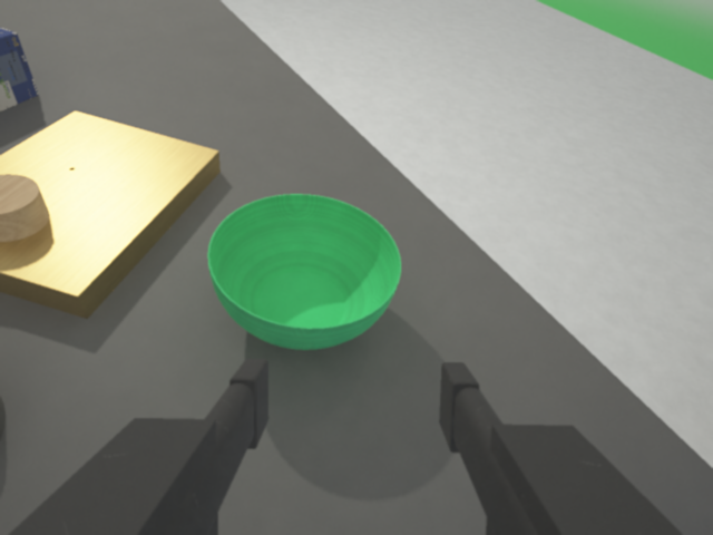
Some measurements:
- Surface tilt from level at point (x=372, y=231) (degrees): 85
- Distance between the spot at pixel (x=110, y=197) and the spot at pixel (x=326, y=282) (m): 0.197
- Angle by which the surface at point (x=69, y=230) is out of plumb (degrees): 90
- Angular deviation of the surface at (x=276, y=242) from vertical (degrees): 39
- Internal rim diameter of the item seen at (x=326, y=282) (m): 0.133
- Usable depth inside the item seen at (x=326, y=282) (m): 0.056
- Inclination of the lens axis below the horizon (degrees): 44
